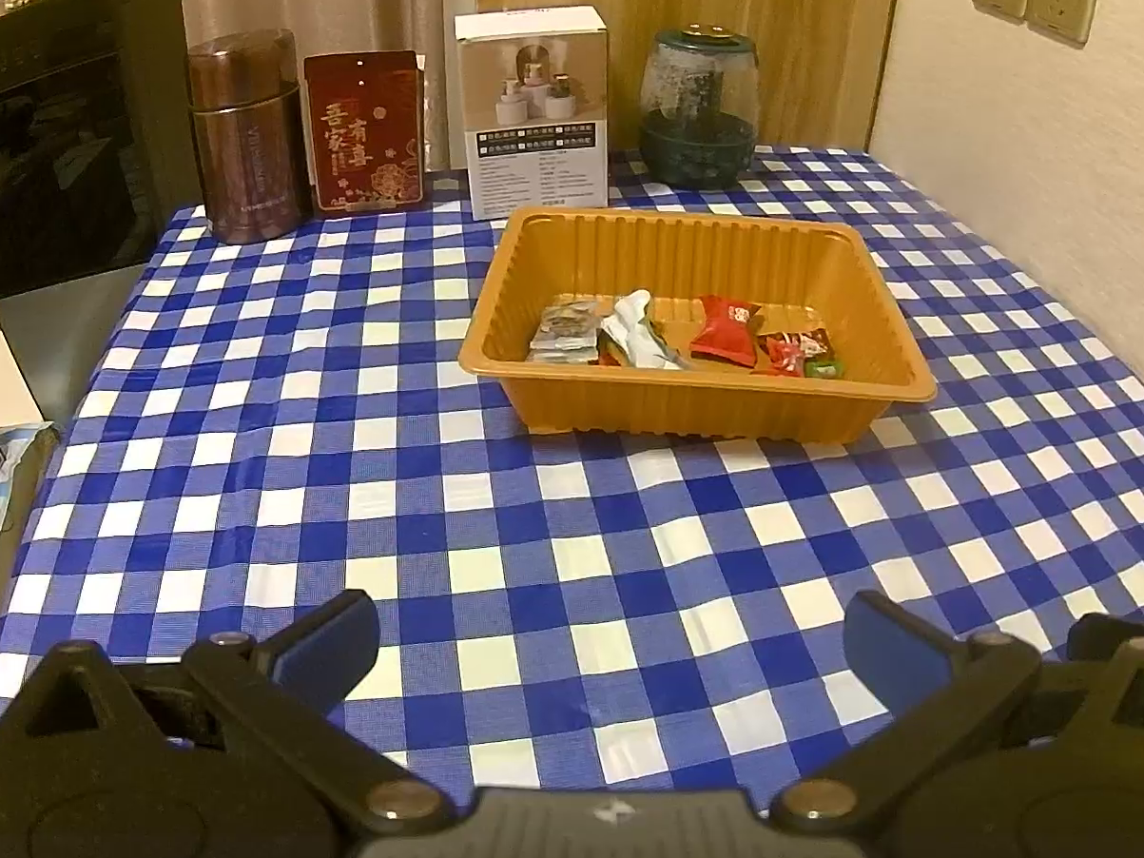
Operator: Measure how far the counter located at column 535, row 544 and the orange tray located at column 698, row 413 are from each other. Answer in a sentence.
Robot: Measured in 3D, the distance from the counter to the orange tray is 4.9in.
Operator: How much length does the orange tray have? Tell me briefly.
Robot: At its longest, the orange tray measures roughly 10.9in.
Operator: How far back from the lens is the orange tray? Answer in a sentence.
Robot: The picture puts the orange tray at a depth of 16.4in.
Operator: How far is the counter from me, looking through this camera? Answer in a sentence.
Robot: From the viewpoint of this photo, the counter is 14.7in away.
